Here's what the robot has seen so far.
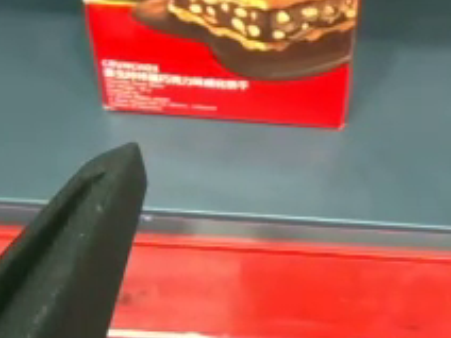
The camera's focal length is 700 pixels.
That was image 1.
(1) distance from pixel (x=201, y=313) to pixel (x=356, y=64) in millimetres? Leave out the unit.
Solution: 141
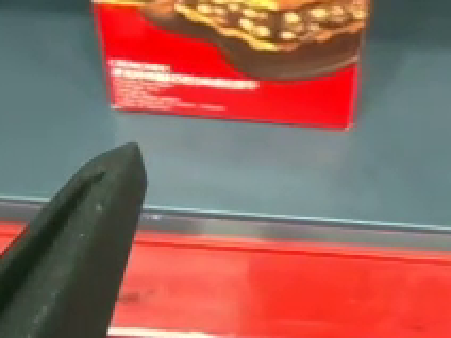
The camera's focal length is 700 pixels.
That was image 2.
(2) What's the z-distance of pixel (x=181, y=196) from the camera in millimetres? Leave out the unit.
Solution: 267
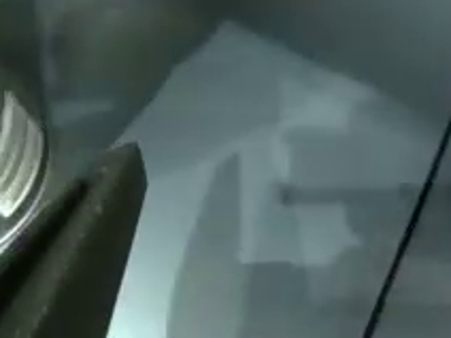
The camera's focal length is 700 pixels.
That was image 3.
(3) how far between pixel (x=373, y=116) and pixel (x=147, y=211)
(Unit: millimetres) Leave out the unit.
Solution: 83
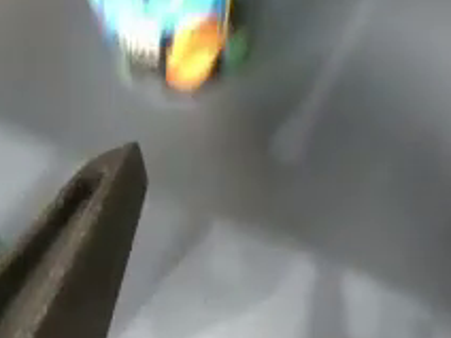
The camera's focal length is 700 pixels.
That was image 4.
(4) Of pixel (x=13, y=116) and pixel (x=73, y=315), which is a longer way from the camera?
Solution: pixel (x=13, y=116)
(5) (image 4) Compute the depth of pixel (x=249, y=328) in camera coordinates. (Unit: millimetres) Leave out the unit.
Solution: 296
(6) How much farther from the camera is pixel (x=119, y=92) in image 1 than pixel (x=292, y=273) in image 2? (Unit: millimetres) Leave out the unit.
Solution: 41
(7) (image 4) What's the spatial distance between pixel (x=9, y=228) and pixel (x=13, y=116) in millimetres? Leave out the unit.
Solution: 62
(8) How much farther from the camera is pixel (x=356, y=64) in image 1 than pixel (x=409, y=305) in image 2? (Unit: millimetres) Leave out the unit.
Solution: 75
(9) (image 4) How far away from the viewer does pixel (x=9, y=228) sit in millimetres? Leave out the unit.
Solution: 333
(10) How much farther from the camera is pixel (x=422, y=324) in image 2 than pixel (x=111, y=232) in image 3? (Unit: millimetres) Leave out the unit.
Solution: 145
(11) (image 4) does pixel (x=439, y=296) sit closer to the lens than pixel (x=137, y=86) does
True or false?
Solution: true
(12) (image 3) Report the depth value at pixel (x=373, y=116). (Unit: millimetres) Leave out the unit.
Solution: 241
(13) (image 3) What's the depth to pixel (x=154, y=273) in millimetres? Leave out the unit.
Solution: 221
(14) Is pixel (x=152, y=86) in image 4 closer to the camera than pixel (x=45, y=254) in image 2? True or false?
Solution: false
